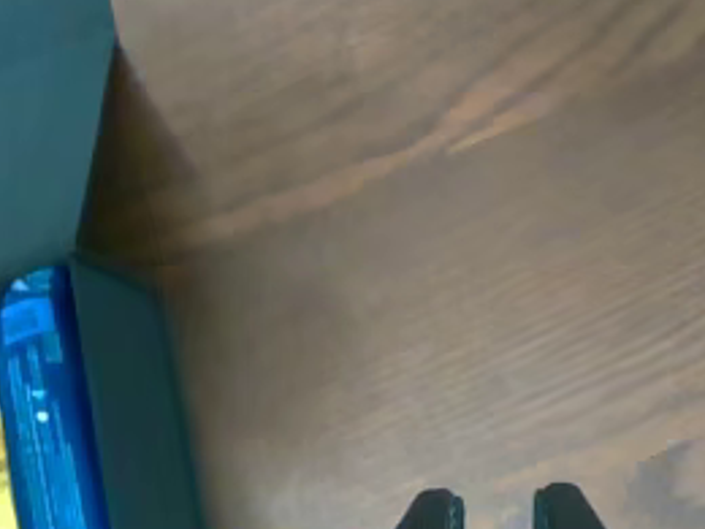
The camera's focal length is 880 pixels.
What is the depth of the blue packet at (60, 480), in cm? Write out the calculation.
Physical span ≈ 3.4 cm
Endpoints: (14, 488), (99, 474)
Span in the image = √((99 - 14)² + (488 - 474)²) = 86 px
Distance from the camera = focal length × physical span / span in the image = 880 × 3.4 / 86 = 34.8 cm
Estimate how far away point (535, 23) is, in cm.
48.1
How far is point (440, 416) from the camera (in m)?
0.422
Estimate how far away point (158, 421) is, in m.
0.414
